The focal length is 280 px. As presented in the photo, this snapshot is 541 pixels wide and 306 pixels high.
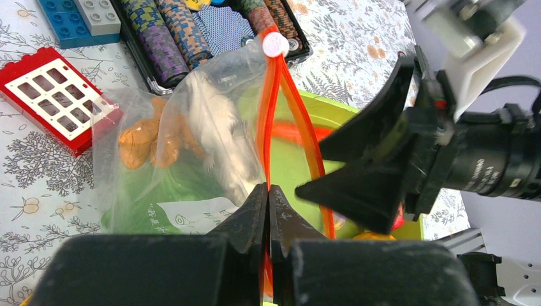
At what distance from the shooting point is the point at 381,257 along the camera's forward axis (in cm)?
3.3

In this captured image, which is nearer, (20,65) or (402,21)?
(20,65)

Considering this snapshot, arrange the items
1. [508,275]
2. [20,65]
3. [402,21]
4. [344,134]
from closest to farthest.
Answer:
[344,134]
[20,65]
[508,275]
[402,21]

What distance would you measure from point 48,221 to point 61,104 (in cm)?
11.7

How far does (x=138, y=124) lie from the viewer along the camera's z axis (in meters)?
0.28

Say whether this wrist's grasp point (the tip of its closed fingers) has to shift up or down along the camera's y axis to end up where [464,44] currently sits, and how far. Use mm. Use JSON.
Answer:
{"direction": "up", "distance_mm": 76}

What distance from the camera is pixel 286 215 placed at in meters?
0.10

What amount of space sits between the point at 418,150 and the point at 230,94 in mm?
127

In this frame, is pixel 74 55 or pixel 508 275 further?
pixel 508 275

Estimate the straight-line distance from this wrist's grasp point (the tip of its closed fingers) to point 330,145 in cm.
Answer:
11.6

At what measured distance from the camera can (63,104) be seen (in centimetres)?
27.4

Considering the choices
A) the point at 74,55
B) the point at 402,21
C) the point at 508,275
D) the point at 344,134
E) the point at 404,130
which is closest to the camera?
the point at 404,130

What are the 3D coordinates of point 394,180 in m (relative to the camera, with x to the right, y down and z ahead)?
(0.083, 0.017, 0.184)

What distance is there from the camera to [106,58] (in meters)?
0.34

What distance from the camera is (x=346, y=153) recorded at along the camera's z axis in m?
0.25

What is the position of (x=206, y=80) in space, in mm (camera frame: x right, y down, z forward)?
(-49, -56, 204)

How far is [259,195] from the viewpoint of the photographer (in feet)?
0.40

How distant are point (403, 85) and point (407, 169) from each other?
0.07 meters

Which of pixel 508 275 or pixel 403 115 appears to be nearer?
pixel 403 115

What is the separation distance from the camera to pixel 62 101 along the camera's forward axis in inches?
10.81

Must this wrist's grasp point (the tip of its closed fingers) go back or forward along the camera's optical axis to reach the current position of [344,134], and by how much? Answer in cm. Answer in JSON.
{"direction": "forward", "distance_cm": 8.9}

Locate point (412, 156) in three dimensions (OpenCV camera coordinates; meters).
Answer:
(0.085, 0.000, 0.165)

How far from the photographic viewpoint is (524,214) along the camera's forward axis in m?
0.67

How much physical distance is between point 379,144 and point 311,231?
11.9 cm

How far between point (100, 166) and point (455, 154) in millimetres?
317

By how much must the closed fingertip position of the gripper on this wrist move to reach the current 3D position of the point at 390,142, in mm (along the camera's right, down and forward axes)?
(77, -27, 23)

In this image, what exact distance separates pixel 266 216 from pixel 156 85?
281mm
